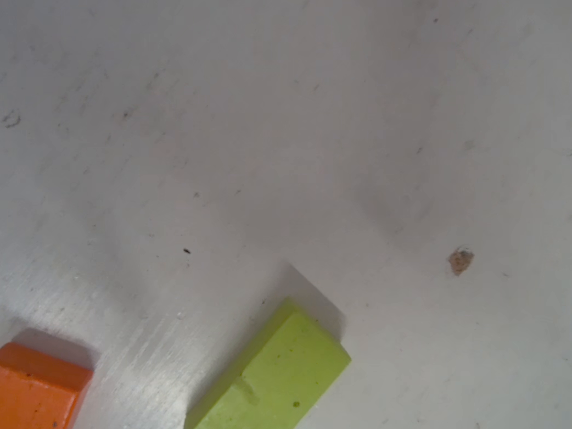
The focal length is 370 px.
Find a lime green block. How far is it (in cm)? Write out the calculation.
Position in the image: (291, 362)
Edges: (230, 365), (297, 423)
Apparent span = √((297 - 230)² + (423 - 365)²) = 89 px
Real span ≈ 3.2 cm
Distance = focal length × real span / apparent span = 370 × 3.2 / 89 = 13.3 cm
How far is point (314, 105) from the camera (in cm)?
13.1
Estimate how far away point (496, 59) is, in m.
0.139
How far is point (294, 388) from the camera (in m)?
0.137
